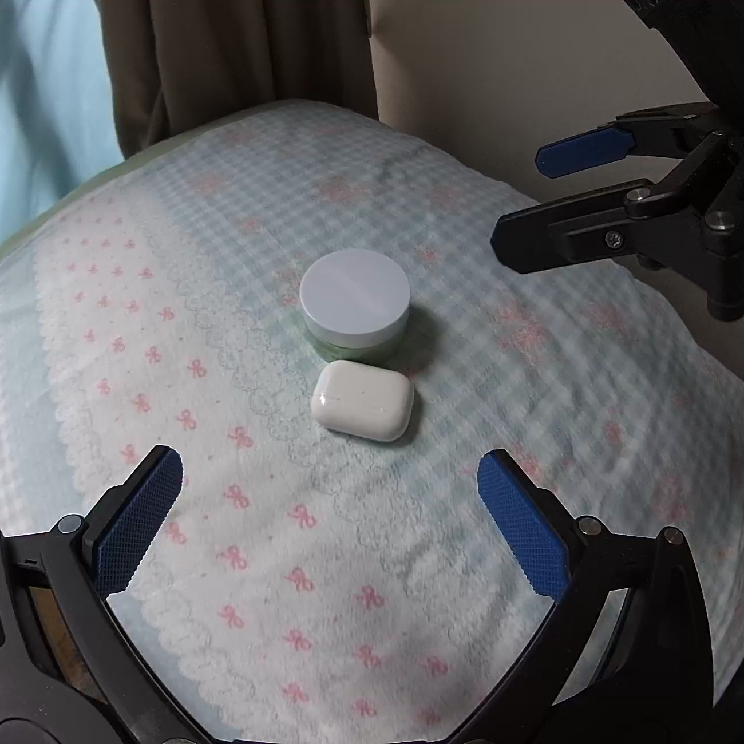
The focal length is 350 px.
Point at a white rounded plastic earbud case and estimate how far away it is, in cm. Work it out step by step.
Location: (364, 401)
Edge pixels: (315, 390), (410, 411)
Span in pixels = sqrt((410 - 315)^2 + (411 - 390)^2) = 97 px
True span: about 5.6 cm
Distance = focal length * true span / span in pixels = 350 * 5.6 / 97 = 20.2 cm
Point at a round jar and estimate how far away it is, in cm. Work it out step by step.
Location: (355, 295)
Edge pixels: (300, 302), (408, 309)
Span in pixels = sqrt((408 - 300)^2 + (309 - 302)^2) = 108 px
True span: about 6.4 cm
Distance = focal length * true span / span in pixels = 350 * 6.4 / 108 = 20.7 cm
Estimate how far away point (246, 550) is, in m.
0.171
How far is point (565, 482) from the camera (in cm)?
17.5
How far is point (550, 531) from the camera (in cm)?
6.4
